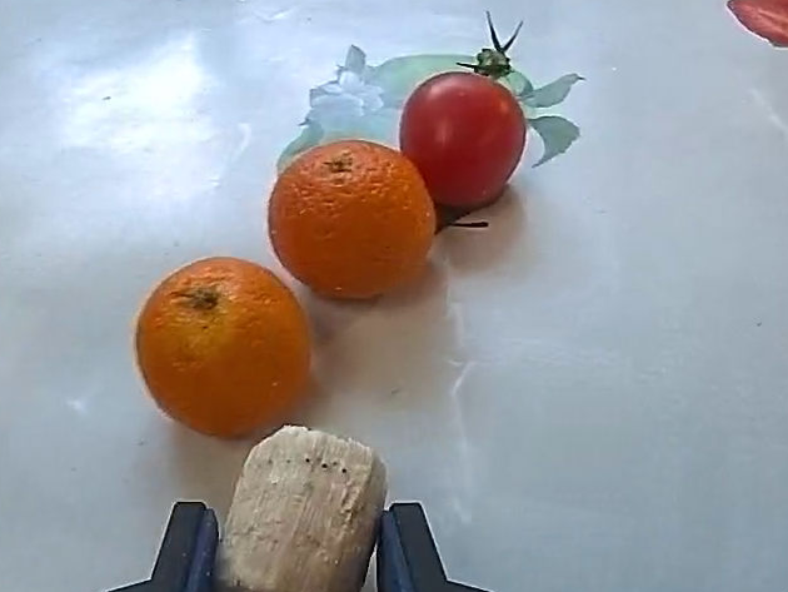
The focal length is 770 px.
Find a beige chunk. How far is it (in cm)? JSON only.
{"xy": [309, 491], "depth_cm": 11.8}
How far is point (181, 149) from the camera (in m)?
0.218
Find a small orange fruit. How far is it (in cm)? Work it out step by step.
Pixel: (219, 338)
Opposite edges: (141, 374), (305, 320)
Apparent size = √((305 − 141)² + (374 − 320)²) = 173 px
Physical size ≈ 3.3 cm
Depth = focal length × physical size / apparent size = 770 × 3.3 / 173 = 14.7 cm
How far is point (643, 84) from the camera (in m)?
0.212
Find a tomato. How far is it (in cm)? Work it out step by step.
Pixel: (462, 134)
Opposite edges: (428, 79), (502, 190)
Apparent size = √((502 − 428)² + (190 − 79)²) = 133 px
Physical size ≈ 3.2 cm
Depth = focal length × physical size / apparent size = 770 × 3.2 / 133 = 18.5 cm
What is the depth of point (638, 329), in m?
0.159
